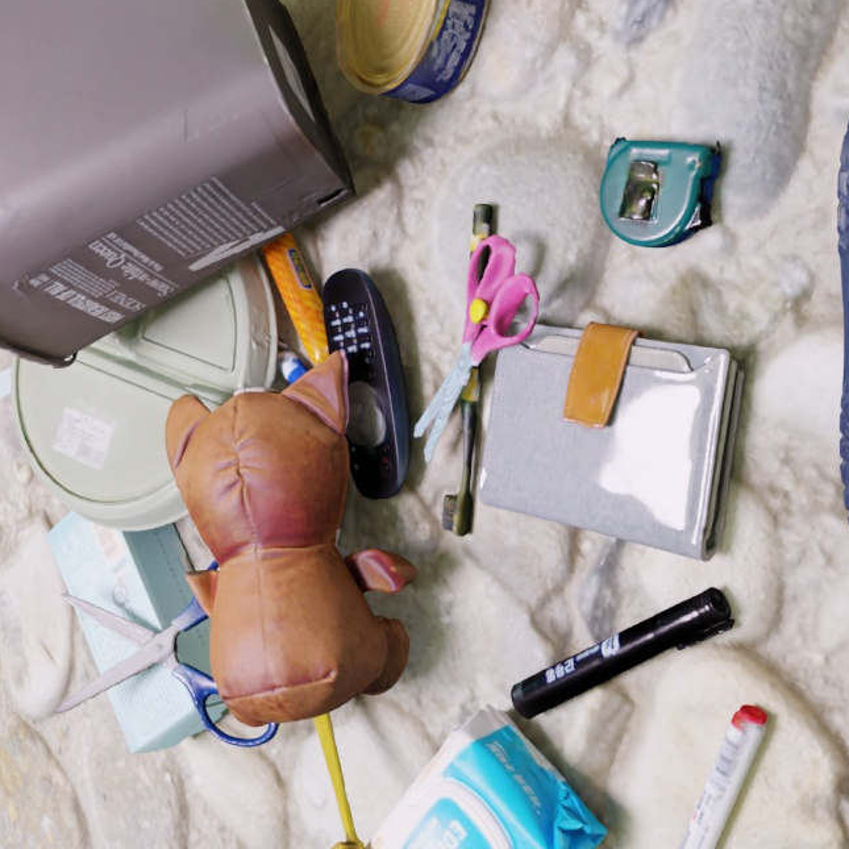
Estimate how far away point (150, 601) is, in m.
0.80
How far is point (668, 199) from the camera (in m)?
0.58
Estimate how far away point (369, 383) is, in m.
0.70
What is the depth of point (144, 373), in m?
0.79
